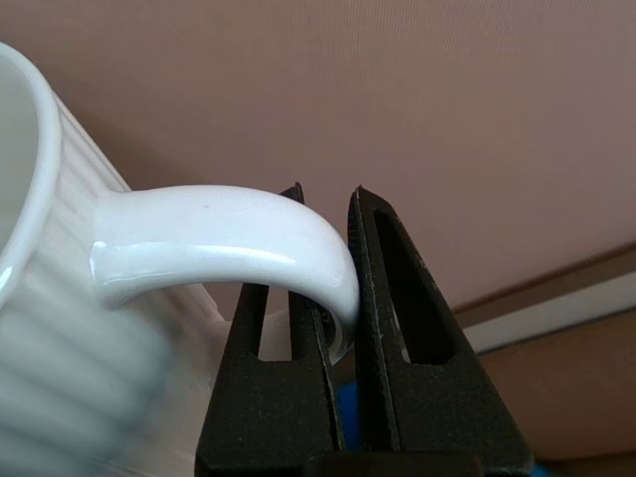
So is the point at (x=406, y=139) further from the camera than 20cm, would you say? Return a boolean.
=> True
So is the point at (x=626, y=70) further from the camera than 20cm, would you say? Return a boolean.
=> True
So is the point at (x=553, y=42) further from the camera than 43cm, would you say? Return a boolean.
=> False
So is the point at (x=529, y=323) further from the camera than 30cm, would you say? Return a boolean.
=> True
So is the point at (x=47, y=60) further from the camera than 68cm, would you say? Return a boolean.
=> False
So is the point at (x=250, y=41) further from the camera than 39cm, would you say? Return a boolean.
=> False
